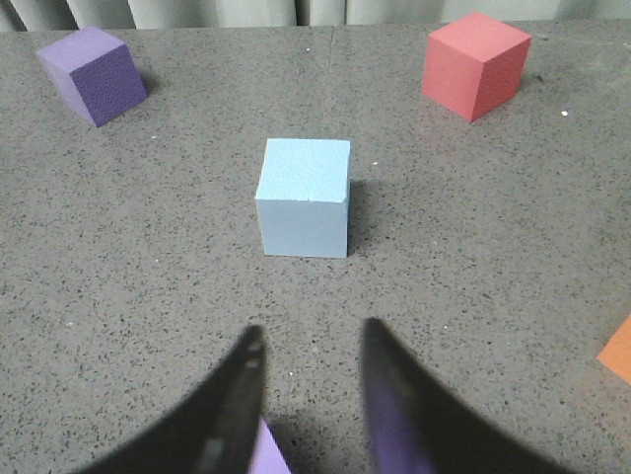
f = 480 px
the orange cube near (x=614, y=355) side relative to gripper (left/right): right
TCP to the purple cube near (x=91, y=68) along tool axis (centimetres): 35.2
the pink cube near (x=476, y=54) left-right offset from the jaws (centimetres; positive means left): -12.7
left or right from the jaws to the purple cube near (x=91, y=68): left
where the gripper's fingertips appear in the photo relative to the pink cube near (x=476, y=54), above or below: below
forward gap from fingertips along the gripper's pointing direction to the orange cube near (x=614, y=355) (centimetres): 13.6
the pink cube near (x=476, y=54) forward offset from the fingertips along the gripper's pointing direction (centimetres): 32.1
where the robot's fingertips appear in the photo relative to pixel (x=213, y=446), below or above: above
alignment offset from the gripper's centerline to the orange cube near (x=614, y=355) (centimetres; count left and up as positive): [-16.7, -9.5]
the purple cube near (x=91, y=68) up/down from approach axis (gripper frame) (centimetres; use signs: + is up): 4.9
